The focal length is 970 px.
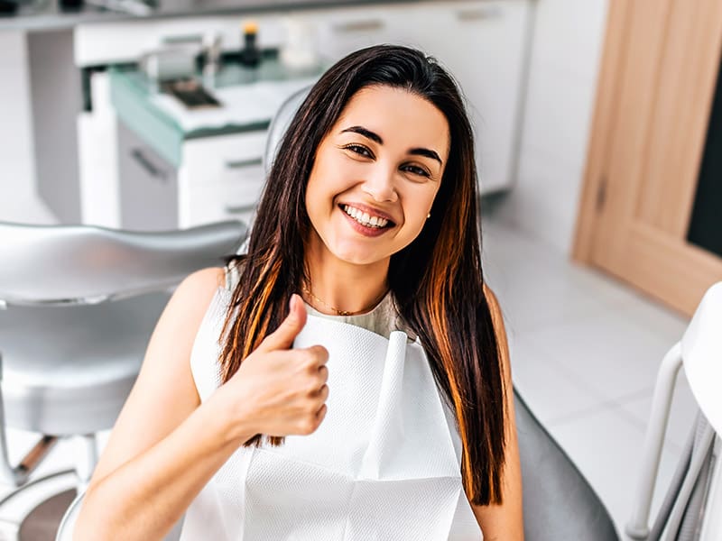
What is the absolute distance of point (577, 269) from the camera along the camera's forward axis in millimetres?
3240

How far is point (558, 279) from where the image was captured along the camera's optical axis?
315 centimetres

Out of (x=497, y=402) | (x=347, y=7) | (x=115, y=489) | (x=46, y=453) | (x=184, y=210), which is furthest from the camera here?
(x=347, y=7)

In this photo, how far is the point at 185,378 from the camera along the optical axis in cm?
110

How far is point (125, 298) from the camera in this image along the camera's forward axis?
5.91 feet

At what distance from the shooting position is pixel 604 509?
48.2 inches

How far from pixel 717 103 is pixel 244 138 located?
138 centimetres

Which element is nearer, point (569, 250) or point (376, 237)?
point (376, 237)

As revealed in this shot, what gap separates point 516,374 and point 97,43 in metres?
1.38

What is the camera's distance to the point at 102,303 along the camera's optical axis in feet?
5.77

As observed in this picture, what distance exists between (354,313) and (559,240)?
2.27m

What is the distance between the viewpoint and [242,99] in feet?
7.73

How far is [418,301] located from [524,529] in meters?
0.34

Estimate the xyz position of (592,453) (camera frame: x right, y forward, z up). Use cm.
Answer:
(55, 229, -43)

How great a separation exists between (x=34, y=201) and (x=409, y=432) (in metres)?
2.38

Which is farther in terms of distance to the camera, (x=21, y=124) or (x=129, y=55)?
(x=21, y=124)

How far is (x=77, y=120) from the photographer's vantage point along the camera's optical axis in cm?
261

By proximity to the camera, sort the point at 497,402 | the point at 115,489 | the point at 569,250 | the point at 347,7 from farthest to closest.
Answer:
the point at 569,250
the point at 347,7
the point at 497,402
the point at 115,489

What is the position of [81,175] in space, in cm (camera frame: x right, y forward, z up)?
(-78, 271, 27)

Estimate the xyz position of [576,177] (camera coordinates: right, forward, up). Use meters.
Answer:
(0.71, 3.22, 0.31)

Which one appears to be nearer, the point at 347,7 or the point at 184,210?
the point at 184,210

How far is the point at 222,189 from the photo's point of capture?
2.26 m

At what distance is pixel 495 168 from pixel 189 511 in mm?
2470
